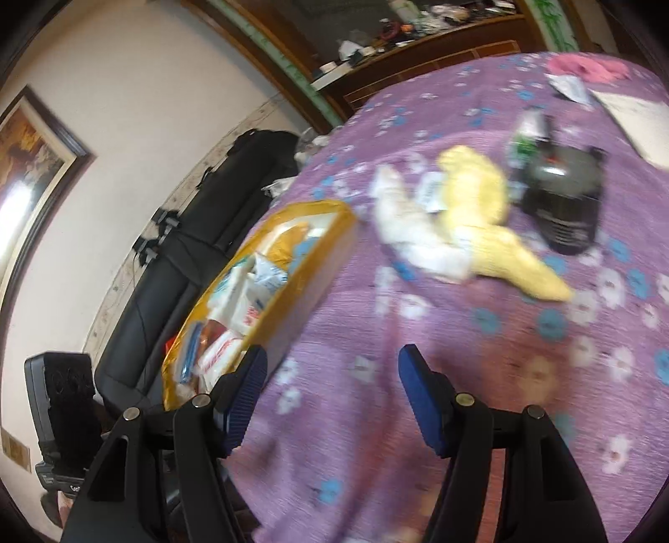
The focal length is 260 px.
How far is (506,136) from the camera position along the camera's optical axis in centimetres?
20.0

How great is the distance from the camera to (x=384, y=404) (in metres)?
0.153

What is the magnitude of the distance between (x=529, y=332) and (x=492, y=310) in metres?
0.030

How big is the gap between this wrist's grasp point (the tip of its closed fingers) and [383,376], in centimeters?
5.8

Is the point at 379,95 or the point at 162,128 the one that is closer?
the point at 379,95

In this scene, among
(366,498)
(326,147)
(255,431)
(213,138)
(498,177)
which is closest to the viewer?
(366,498)

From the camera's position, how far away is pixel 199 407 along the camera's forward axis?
0.067 meters

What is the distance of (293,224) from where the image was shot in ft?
1.109

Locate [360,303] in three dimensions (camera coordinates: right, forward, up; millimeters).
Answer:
(23, 219, -18)

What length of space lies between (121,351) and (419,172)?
1.363 metres

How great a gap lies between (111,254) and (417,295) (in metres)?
1.508

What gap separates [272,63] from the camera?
121.1 centimetres

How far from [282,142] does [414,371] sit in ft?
5.156

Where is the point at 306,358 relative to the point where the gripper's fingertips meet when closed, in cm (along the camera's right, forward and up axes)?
(-2.5, 9.2, -3.2)

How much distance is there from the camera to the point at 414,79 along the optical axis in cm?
52.2

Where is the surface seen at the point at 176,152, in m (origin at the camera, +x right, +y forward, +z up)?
(-0.925, 1.177, 0.766)

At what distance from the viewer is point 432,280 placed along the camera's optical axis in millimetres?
184

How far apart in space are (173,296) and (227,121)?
116.5 centimetres

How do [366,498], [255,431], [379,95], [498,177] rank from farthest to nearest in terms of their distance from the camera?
1. [379,95]
2. [255,431]
3. [498,177]
4. [366,498]

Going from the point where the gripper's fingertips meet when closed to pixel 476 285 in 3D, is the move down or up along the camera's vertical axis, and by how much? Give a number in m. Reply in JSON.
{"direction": "up", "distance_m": 0.034}

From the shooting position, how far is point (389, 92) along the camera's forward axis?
22.12 inches

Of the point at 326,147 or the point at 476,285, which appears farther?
the point at 326,147

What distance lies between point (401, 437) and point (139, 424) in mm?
137

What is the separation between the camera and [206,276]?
3.638 ft

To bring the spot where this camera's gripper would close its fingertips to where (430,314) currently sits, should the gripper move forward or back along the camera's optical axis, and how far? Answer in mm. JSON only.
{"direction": "forward", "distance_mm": 41}

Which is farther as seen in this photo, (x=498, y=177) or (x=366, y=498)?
(x=498, y=177)

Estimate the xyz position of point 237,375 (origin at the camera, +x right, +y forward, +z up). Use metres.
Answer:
(-0.036, 0.089, -0.036)
